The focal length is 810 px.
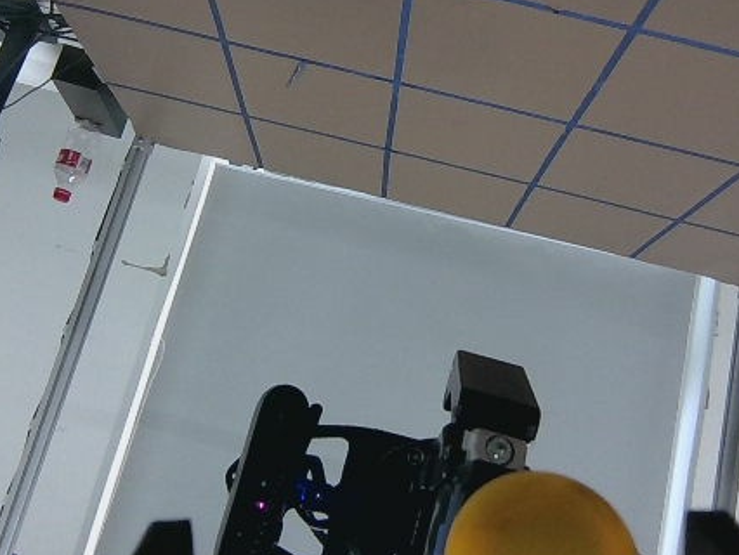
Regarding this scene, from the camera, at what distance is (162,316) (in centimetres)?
264.7

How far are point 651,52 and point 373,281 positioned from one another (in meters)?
1.81

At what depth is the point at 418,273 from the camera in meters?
2.63

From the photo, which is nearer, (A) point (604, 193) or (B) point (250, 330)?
(A) point (604, 193)

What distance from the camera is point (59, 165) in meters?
1.56

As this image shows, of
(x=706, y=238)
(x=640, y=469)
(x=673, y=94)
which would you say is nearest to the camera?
(x=673, y=94)

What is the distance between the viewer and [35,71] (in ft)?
4.70

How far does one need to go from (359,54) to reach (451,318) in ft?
5.46

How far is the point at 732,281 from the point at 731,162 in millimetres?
534

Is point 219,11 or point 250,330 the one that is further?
point 250,330

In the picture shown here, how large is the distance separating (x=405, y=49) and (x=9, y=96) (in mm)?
775

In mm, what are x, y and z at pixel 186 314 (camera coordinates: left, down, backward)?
(596, 121, -2634)

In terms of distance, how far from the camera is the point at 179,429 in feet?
8.43

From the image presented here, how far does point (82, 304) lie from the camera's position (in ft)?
4.74

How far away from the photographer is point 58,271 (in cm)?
264.2

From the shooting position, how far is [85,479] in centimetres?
254.6

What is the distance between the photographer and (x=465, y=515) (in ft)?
0.81

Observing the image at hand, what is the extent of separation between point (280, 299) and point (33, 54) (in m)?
1.35

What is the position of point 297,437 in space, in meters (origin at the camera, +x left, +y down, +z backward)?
(0.031, 0.069, -0.351)

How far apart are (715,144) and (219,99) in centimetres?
71.7

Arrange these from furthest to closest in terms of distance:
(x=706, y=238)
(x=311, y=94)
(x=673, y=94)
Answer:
(x=706, y=238)
(x=311, y=94)
(x=673, y=94)

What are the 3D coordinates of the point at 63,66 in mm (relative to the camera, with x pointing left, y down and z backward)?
(525, -362, -1371)

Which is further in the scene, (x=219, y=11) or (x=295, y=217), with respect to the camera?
(x=295, y=217)
